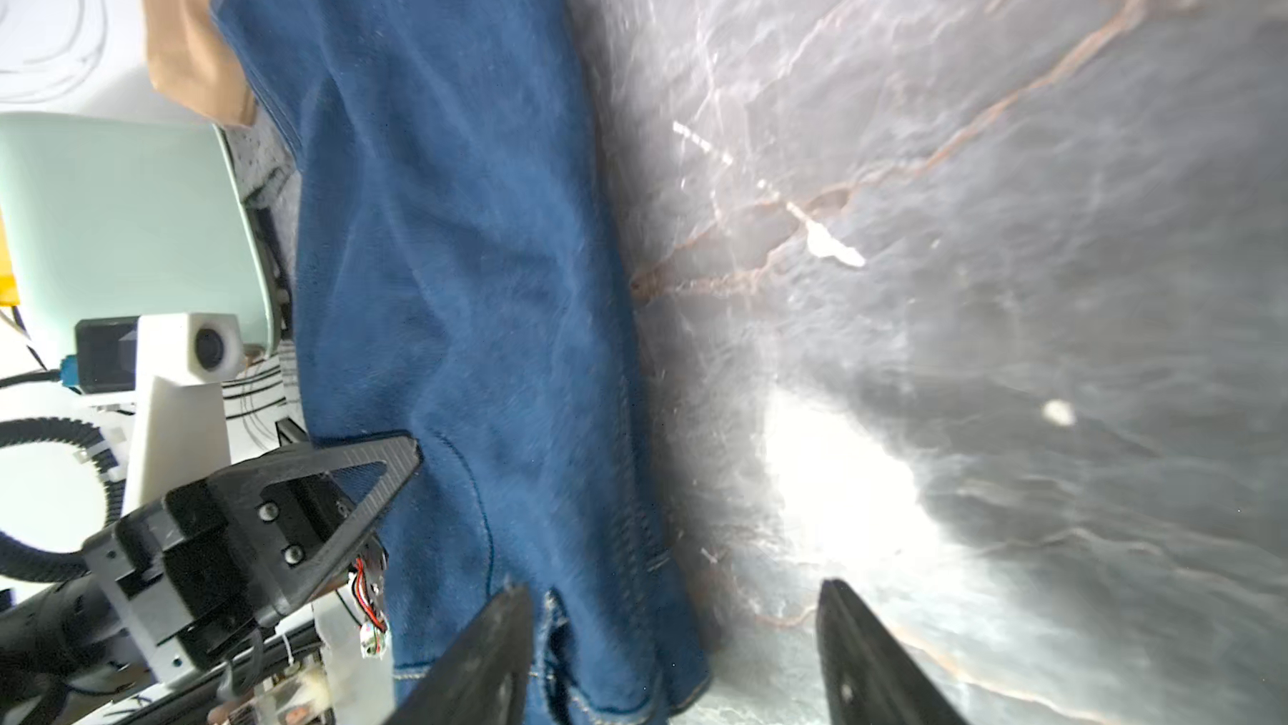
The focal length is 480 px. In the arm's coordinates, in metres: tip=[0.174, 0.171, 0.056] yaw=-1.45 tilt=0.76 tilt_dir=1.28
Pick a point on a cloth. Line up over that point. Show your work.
Cloth: at (393, 21)
Where the gripper would land: (798, 504)
Error right in the picture ≈ -0.160 m
Error up in the picture ≈ 0.143 m
Picture right, in the arm's axes = (cos(yaw), sin(yaw)) = (cos(-1.45), sin(-1.45)) = (0.121, -0.993)
Picture up, in the arm's axes = (-sin(yaw), cos(yaw)) = (0.993, 0.121)
Move = error right * picture right + error up * picture up = -0.160 * (0.121, -0.993) + 0.143 * (0.993, 0.121) = (0.123, 0.176) m
Target = tip + move = (0.174, 0.171) + (0.123, 0.176) = (0.297, 0.347) m
Distance to move = sqrt(0.123^2 + 0.176^2) = 0.215 m
Already lined up (within 0.02 m)? 0.215 >= 0.02, so no
